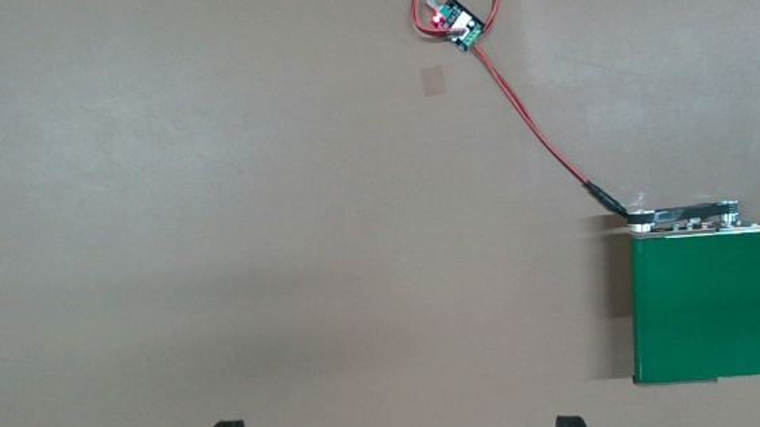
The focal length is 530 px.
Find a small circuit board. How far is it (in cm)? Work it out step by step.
Position in the image: (452, 16)
Opposite edges: (431, 0), (476, 39)
Apparent size = √((476 - 431)² + (39 - 0)²) = 60 px
Real size ≈ 6.3 cm
Distance from the camera = focal length × real size / apparent size = 530 × 6.3 / 60 = 55.6 cm
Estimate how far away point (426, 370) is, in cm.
60.1
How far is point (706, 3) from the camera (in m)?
0.546
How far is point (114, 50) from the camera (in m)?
0.561
